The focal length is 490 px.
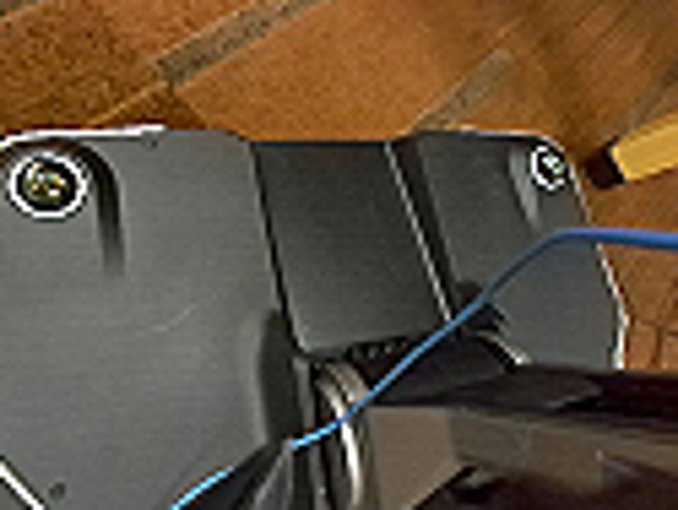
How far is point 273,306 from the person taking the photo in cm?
43.8

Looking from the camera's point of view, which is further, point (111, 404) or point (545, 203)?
point (545, 203)

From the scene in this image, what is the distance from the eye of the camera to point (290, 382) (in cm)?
41.2

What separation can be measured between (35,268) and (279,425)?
229 millimetres

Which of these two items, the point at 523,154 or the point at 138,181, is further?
the point at 523,154

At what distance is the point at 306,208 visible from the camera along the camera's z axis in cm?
53.0

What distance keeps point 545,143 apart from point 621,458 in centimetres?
53.3

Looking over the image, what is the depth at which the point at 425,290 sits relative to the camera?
541 mm

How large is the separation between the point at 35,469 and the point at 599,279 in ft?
2.01

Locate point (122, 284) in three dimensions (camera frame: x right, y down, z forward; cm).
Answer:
(-17.8, 2.5, 41.4)

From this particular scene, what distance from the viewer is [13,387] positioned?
0.37m

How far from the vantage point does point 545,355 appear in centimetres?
54.1

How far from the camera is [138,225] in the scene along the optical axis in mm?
431

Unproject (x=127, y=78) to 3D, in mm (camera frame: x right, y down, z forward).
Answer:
(-324, -271, 773)

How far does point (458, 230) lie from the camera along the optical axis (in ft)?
1.79

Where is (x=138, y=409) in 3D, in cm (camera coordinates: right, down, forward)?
(-15.6, 12.1, 39.3)

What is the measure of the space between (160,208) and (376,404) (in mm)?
256

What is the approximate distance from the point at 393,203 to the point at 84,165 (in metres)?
0.31

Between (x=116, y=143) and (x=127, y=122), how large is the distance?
1.008 feet

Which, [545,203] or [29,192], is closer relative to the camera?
[29,192]

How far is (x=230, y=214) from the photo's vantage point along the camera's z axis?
458 mm
